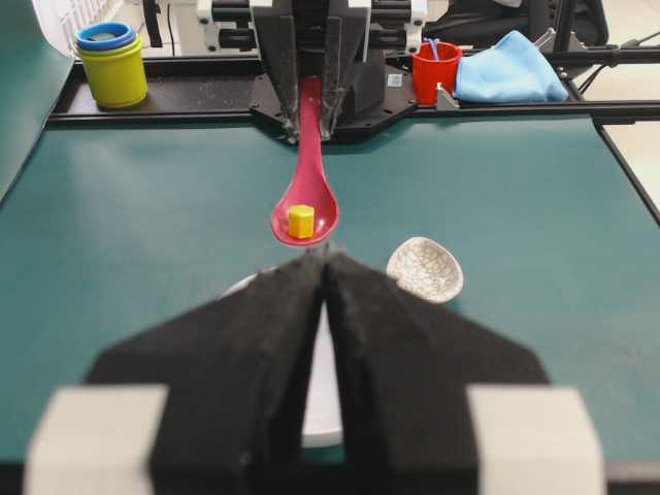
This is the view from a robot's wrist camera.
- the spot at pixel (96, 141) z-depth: 755 millimetres
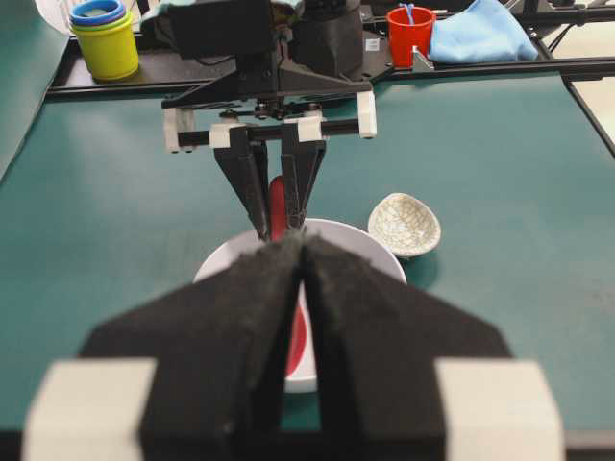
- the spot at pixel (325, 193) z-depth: 598 millimetres
